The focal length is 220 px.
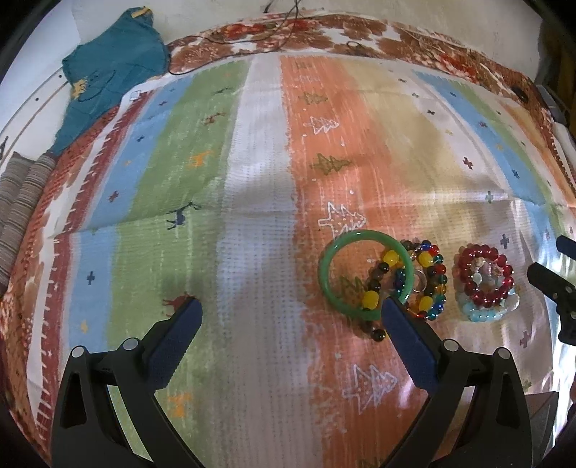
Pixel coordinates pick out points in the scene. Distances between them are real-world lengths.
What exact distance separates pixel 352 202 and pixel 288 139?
0.103 metres

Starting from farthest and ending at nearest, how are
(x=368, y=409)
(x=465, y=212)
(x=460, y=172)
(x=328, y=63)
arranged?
(x=328, y=63), (x=460, y=172), (x=465, y=212), (x=368, y=409)

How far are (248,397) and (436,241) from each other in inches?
7.90

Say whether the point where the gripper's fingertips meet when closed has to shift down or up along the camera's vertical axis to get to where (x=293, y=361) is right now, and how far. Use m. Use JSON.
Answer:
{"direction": "down", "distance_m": 0.049}

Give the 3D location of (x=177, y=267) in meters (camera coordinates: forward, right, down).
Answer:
(0.166, -0.095, 0.025)

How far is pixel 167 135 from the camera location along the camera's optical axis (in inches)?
10.00

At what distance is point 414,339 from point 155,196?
0.250 m

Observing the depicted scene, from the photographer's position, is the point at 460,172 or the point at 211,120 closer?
the point at 460,172

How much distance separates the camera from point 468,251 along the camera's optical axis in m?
0.160

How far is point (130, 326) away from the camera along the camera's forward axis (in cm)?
14.4

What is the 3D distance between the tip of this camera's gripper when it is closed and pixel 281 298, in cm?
2.8

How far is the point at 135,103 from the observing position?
345mm

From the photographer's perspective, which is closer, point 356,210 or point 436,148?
point 356,210

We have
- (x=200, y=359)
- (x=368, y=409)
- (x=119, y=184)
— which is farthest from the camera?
(x=119, y=184)

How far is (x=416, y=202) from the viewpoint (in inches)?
7.41

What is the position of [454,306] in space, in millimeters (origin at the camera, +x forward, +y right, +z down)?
(146, 140, 59)

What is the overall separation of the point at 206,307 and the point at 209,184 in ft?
0.385

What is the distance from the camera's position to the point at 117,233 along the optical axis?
0.184 metres

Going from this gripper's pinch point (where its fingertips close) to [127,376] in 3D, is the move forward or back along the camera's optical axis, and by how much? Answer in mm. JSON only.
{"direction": "back", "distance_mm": 85}

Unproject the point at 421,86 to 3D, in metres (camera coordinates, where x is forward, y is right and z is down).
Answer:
(0.309, 0.260, -0.304)

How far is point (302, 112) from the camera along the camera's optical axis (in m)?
0.252

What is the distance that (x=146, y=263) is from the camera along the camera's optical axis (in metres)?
0.169

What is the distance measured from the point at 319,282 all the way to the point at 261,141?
0.165m

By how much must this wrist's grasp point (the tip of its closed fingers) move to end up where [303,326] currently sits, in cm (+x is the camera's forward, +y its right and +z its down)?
(1.5, 0.9, 2.7)

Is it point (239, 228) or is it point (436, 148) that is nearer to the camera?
point (239, 228)

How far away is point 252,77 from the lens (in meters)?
0.305

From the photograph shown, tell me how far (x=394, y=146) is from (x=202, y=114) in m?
0.262
